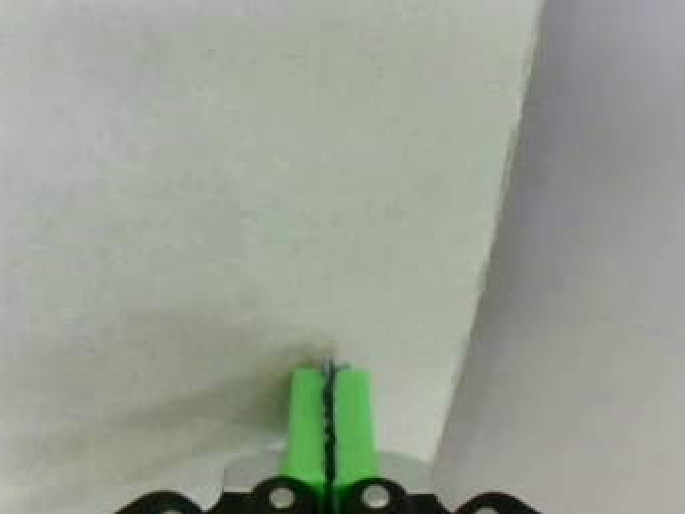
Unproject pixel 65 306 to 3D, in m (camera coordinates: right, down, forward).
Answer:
(-0.050, 0.009, 0.125)

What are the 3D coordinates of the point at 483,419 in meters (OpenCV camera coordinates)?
(0.047, 0.054, 0.232)

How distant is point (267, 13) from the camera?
0.11 metres

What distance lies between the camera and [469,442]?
0.24 metres

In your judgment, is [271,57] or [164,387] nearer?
[271,57]

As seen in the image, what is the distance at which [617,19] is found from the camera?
0.18 meters

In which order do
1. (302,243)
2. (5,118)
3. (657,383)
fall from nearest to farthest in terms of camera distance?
(5,118) < (302,243) < (657,383)

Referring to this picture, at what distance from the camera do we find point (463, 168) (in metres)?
0.13

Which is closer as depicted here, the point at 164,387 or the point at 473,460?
the point at 164,387

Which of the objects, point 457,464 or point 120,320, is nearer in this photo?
point 120,320

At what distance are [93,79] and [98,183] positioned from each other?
0.70 inches

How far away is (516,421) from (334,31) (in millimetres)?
160

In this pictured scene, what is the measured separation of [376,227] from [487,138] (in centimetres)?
2.6

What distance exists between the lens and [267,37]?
0.374ft

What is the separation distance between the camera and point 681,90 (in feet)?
0.62

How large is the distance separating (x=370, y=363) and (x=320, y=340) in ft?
0.04

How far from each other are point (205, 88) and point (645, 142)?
13.8cm

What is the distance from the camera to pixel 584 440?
0.24m

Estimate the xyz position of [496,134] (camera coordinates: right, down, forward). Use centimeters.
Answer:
(2.9, -2.2, 13.0)

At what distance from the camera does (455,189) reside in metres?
0.13

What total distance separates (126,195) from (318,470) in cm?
5.6

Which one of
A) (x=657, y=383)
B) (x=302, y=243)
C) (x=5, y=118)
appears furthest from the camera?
(x=657, y=383)

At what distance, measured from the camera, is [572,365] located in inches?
8.83
